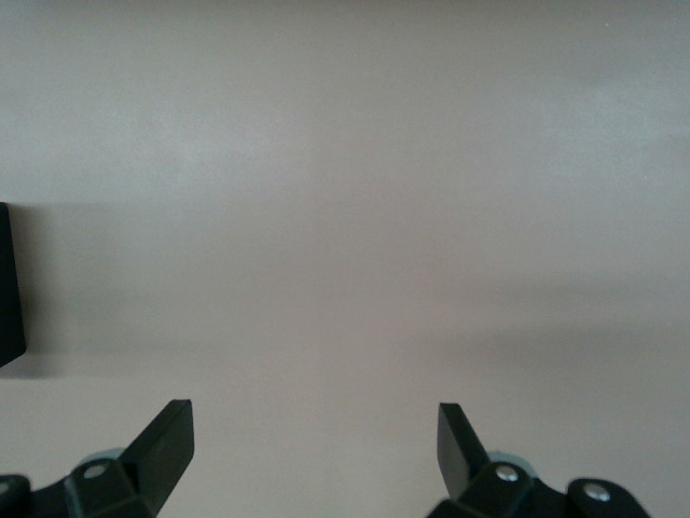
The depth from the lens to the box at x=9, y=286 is 57.4 cm.
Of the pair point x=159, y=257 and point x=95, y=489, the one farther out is point x=159, y=257.
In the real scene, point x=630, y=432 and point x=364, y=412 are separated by 36.9 cm, point to point.
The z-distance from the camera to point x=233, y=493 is 62.1 cm.
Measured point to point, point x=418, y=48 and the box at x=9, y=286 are 63.7 cm apart.
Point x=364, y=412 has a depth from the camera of 59.1 cm.
